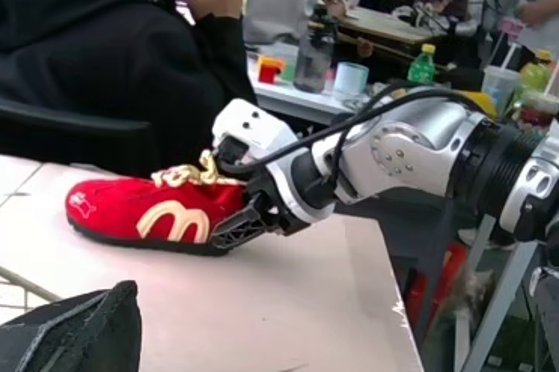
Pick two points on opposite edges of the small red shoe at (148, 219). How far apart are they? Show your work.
True size: about 13.8 cm
Edges: (84, 235), (241, 196)
Apparent size = sqrt((241 - 84)^2 + (235 - 196)^2) = 162 px
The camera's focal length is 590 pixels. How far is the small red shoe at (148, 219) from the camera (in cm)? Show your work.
Distance from the camera = focal length * true size / apparent size = 590 * 13.8 / 162 = 50.3 cm
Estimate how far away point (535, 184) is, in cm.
36.2
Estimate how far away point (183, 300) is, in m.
0.470
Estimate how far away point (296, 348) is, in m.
0.438
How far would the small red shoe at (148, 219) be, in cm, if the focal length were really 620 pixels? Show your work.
Distance from the camera = focal length * true size / apparent size = 620 * 13.8 / 162 = 52.8 cm
